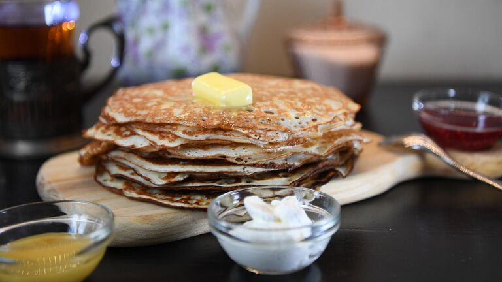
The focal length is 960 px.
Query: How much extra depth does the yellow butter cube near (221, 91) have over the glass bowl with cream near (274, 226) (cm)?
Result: Roughly 9cm.
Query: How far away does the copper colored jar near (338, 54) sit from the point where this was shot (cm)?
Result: Roughly 93cm.
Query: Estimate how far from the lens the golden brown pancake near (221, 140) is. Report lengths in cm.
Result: Roughly 63cm.
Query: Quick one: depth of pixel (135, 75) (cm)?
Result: Roughly 93cm.
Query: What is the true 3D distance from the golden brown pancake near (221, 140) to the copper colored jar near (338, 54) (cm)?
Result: Roughly 32cm.
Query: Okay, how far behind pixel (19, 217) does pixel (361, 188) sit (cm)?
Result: Roughly 10cm.
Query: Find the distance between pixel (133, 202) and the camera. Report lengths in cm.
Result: Roughly 65cm.
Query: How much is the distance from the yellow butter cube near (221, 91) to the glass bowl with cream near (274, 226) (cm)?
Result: Roughly 13cm.
